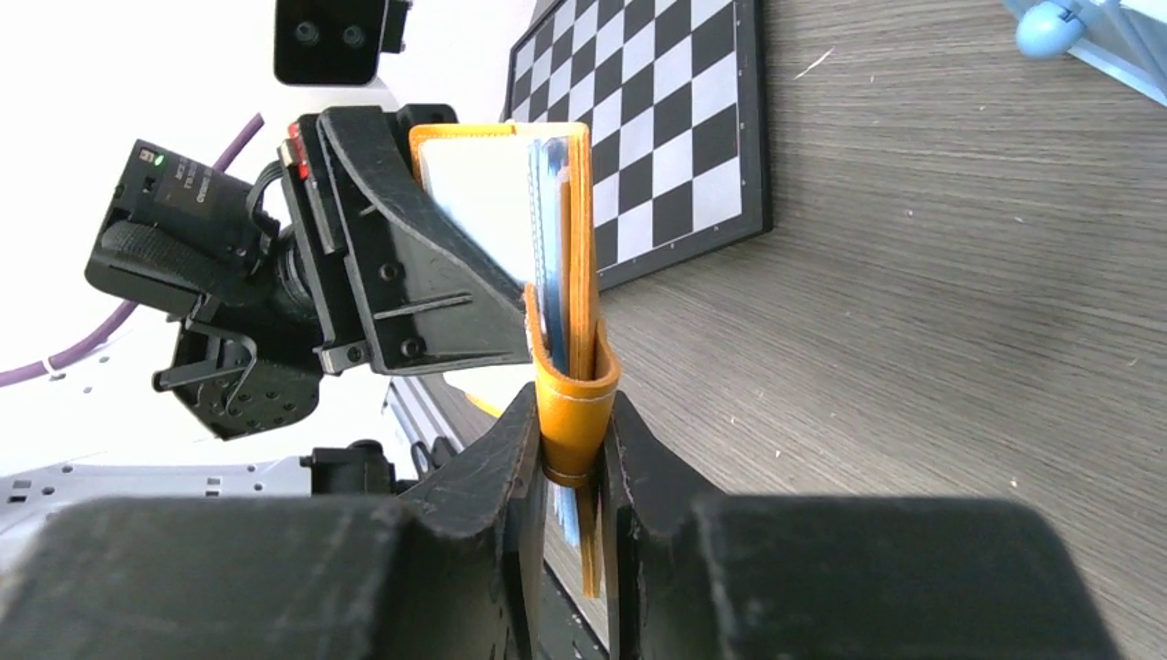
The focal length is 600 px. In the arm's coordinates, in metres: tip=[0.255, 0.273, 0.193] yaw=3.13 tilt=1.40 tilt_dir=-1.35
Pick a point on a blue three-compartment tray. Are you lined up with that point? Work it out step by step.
Blue three-compartment tray: pixel (1108, 30)
Where the gripper would land if it went straight down: (922, 470)
Error right in the picture ≈ 0.107 m
Error up in the picture ≈ 0.115 m
Picture right, in the arm's axes = (cos(yaw), sin(yaw)) = (cos(3.13), sin(3.13)) = (-1.000, 0.012)
Picture up, in the arm's axes = (-sin(yaw), cos(yaw)) = (-0.012, -1.000)
Move = error right * picture right + error up * picture up = 0.107 * (-1.000, 0.012) + 0.115 * (-0.012, -1.000) = (-0.108, -0.114) m
Target = tip + move = (0.255, 0.273) + (-0.108, -0.114) = (0.147, 0.159) m
Distance to move = sqrt((-0.108)^2 + (-0.114)^2) = 0.157 m
Lined up (within 0.02 m)? 0.157 >= 0.02, so no
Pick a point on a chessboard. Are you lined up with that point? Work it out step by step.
Chessboard: pixel (637, 68)
Where the gripper would land if it went straight down: (922, 470)
Error right in the picture ≈ -0.121 m
Error up in the picture ≈ 0.303 m
Picture right, in the arm's axes = (cos(yaw), sin(yaw)) = (cos(3.13), sin(3.13)) = (-1.000, 0.012)
Picture up, in the arm's axes = (-sin(yaw), cos(yaw)) = (-0.012, -1.000)
Move = error right * picture right + error up * picture up = -0.121 * (-1.000, 0.012) + 0.303 * (-0.012, -1.000) = (0.117, -0.304) m
Target = tip + move = (0.255, 0.273) + (0.117, -0.304) = (0.372, -0.031) m
Distance to move = sqrt(0.117^2 + (-0.304)^2) = 0.326 m
Lined up (within 0.02 m)? 0.326 >= 0.02, so no
